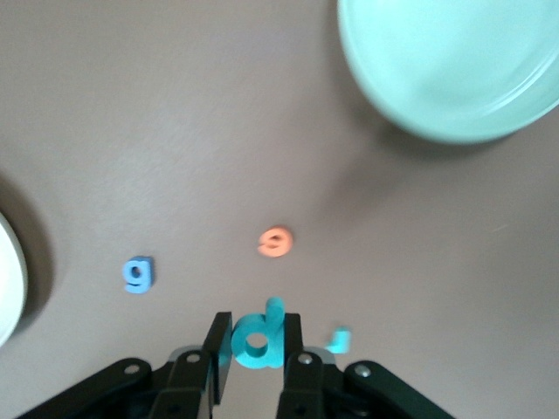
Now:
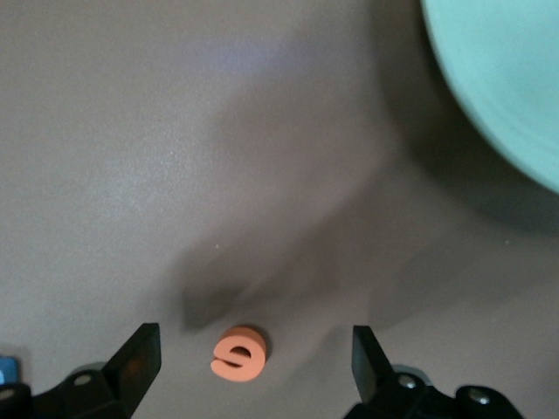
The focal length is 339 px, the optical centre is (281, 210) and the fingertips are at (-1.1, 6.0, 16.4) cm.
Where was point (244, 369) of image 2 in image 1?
[278, 248]
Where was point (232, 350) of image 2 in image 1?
[271, 238]
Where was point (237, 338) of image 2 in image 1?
[273, 231]
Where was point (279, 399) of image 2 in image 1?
[301, 267]
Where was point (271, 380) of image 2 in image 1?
[295, 255]
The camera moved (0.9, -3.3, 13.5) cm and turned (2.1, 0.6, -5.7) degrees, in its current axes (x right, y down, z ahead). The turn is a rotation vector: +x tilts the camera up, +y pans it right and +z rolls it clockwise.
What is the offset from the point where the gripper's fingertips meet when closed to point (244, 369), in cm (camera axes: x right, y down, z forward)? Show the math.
Same point in image 1: (278, 248)
Lens distortion: small
With the camera's turn undone = (278, 248) rotated by (-2.1, -0.6, 5.7) degrees = (270, 260)
Parallax in y = 260 - 369 = -109 px
Pixels from centre = 260 - 210 = 50 px
Depth = (focal length · move down - pixels from centre · move ahead) / parallax = (339 · (-3.3) - 50 · 13.5) / (-109) = (-1118.7 - 675) / (-109) = -1793.7 / (-109) = 16.5 cm
Right of the camera = (x - centre x) · depth / focal length = (244 - 281) · 16.5 / 339 = -1.8 cm
Down from the camera = (y - centre y) · depth / focal length = (369 - 210) · 16.5 / 339 = 7.7 cm
From the fingertips = (right, down, depth) - fingertips = (-1.8, 7.7, 16.5) - (-1.1, 6.0, 16.4) = (-0.7, 1.7, 0.1) cm
Is that point where the fingertips would close? no
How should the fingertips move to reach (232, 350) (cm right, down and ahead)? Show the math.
Same point in image 1: (271, 238)
Lens distortion: small
With the camera's turn undone = (271, 238) rotated by (-2.1, -0.6, 5.7) degrees = (264, 249)
Parallax in y = 249 - 350 = -101 px
Pixels from centre = 249 - 210 = 39 px
Depth = (focal length · move down - pixels from centre · move ahead) / parallax = (339 · (-3.3) - 39 · 13.5) / (-101) = (-1118.7 - 526.5) / (-101) = -1645.2 / (-101) = 16.3 cm
Right of the camera = (x - centre x) · depth / focal length = (232 - 281) · 16.3 / 339 = -2.4 cm
Down from the camera = (y - centre y) · depth / focal length = (350 - 210) · 16.3 / 339 = 6.7 cm
From the fingertips = (right, down, depth) - fingertips = (-2.4, 6.7, 16.3) - (-1.1, 6.0, 16.4) = (-1.3, 0.7, -0.1) cm
Is that point where the fingertips would close? yes
